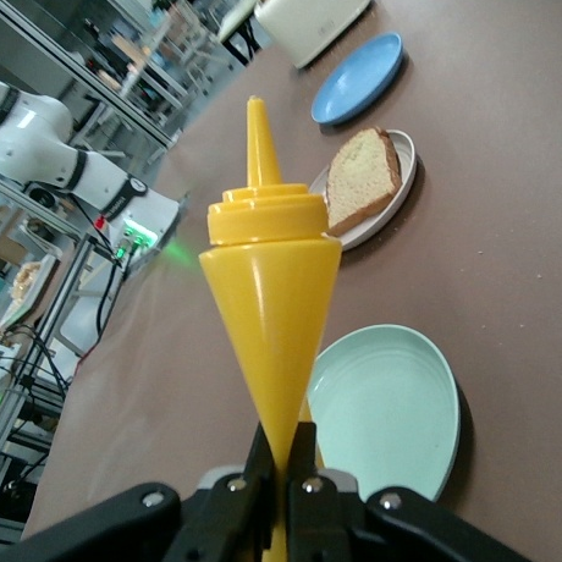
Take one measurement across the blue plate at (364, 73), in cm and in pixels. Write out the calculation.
True size ≈ 19.2 cm
Edges: (317, 121), (401, 38)
Size in the image = sqrt((401 - 317)^2 + (121 - 38)^2) = 118 px
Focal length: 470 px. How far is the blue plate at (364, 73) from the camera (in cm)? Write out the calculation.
Distance = focal length * true size / size in the image = 470 * 19.2 / 118 = 76.5 cm
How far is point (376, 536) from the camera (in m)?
0.106
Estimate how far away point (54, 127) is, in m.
1.013
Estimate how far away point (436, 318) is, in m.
0.438
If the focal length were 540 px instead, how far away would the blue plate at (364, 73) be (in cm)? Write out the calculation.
Distance = focal length * true size / size in the image = 540 * 19.2 / 118 = 87.9 cm
